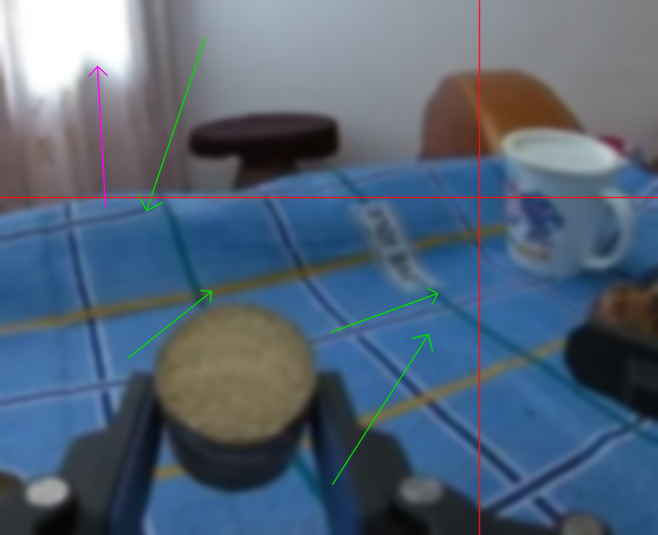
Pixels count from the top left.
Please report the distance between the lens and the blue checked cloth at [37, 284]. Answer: 13.5 in.
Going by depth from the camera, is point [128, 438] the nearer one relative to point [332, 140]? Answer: Yes.
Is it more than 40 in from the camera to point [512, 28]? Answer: Yes.
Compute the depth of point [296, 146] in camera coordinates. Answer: 80.6 in.
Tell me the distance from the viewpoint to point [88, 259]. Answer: 14.3 in.
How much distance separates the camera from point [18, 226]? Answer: 14.3 in.
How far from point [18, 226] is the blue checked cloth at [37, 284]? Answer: 2.3 in.
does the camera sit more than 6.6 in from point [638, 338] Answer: No.
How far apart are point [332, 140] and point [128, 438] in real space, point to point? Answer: 81.8 in.
